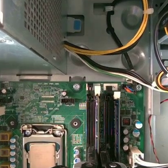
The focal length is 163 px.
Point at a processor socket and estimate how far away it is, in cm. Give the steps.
Pixel: (41, 154)
Endpoints: (28, 157), (55, 157)
Apparent span = 55 - 28 = 27 px
Real span ≈ 3.1 cm
Distance = focal length · real span / apparent span = 163 · 3.1 / 27 = 18.7 cm
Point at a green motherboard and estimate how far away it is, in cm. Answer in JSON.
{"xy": [39, 101], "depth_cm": 19.2}
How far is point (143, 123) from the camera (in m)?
0.20
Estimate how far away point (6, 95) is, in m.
0.19
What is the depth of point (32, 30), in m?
0.08
